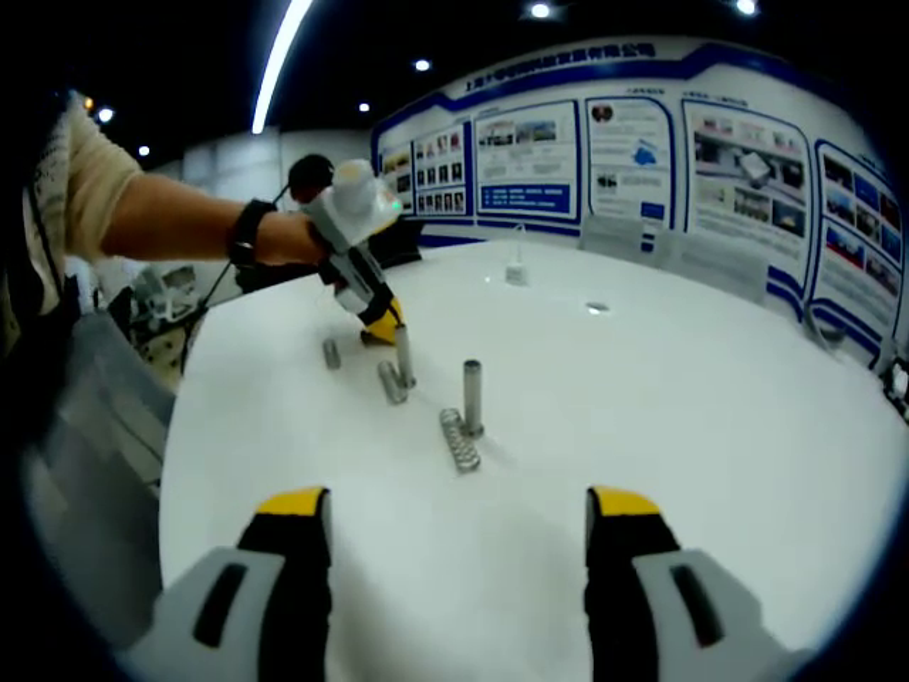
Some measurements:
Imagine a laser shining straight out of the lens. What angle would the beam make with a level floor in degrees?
26
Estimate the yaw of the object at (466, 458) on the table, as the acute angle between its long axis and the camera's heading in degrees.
16
